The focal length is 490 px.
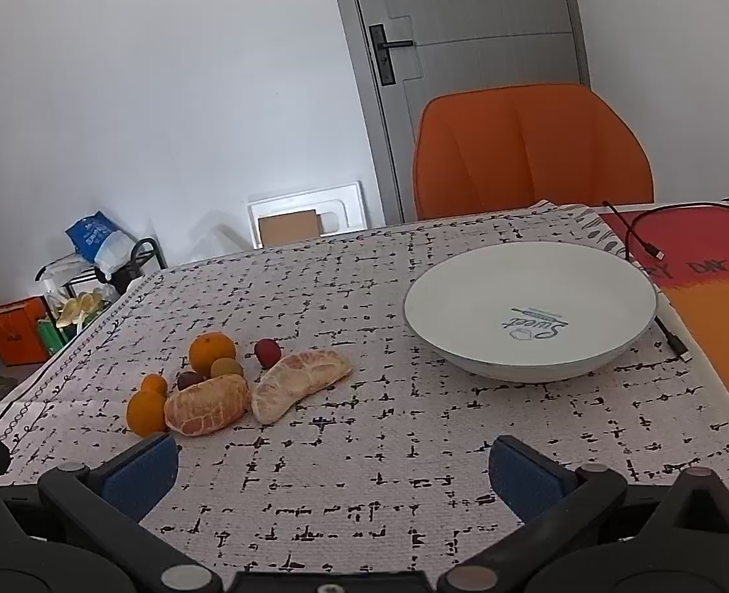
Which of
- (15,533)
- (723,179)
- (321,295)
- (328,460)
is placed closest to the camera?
(15,533)

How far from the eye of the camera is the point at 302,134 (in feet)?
5.938

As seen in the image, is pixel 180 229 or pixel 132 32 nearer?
pixel 132 32

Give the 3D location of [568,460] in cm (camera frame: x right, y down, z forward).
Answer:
(12.3, 9.6, 26.1)

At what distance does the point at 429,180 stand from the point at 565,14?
1.281 meters

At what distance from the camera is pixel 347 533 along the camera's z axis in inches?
9.73

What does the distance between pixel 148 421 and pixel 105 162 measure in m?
1.960

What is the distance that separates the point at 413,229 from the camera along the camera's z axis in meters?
0.665

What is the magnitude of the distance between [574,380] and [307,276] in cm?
34.4

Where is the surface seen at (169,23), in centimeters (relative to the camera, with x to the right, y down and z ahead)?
(-75.6, -110.5, 161.9)

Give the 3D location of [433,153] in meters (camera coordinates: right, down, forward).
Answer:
(0.124, -0.255, 0.842)

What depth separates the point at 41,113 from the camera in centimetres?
178.0

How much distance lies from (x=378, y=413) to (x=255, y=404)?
0.092 m

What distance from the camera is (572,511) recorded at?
0.232 ft

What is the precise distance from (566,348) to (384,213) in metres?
1.613

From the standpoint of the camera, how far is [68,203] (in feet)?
6.502

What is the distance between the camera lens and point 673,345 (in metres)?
0.320

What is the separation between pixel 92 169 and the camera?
1.912 metres

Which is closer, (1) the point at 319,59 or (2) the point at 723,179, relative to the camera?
(2) the point at 723,179

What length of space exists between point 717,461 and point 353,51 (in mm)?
1754

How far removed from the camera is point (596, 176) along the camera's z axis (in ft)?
2.802

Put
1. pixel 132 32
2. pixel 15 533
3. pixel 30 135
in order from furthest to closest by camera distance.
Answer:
pixel 30 135
pixel 132 32
pixel 15 533

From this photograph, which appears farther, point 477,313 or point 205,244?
point 205,244
